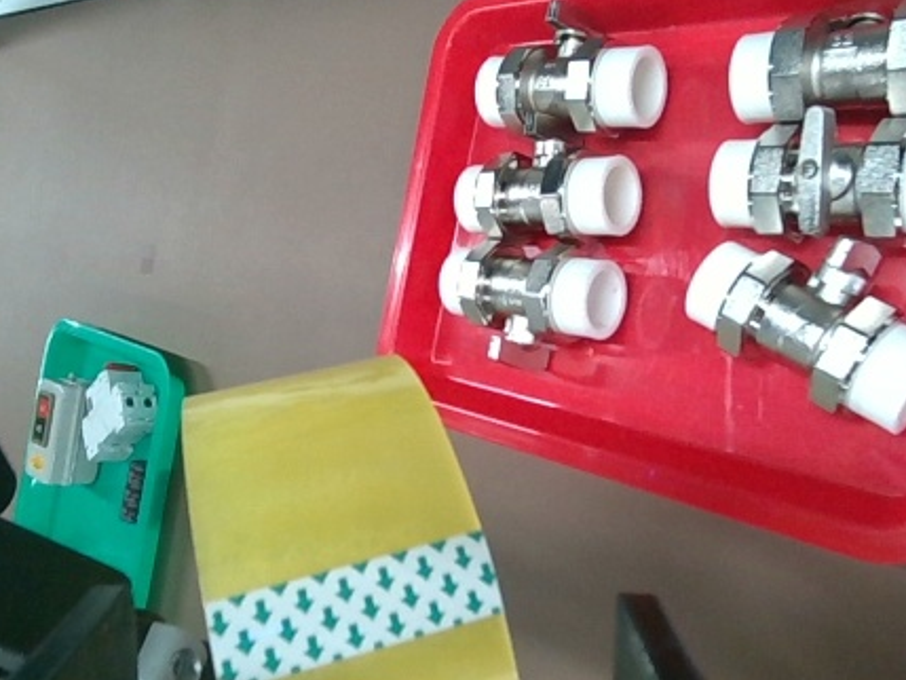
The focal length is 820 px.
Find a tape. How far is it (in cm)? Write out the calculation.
Location: (364, 670)
Opposite edges: (211, 634), (495, 578)
Size in the image = √((495 - 211)² + (634 - 578)²) = 289 px
Physical size ≈ 5.1 cm
Distance = focal length × physical size / size in the image = 820 × 5.1 / 289 = 14.5 cm
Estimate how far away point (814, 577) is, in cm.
36.2
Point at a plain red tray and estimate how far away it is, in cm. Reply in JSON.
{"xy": [651, 410], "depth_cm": 41.9}
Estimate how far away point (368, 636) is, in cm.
14.3
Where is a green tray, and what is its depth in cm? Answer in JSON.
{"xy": [79, 516], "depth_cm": 82.3}
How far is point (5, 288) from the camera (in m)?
1.03
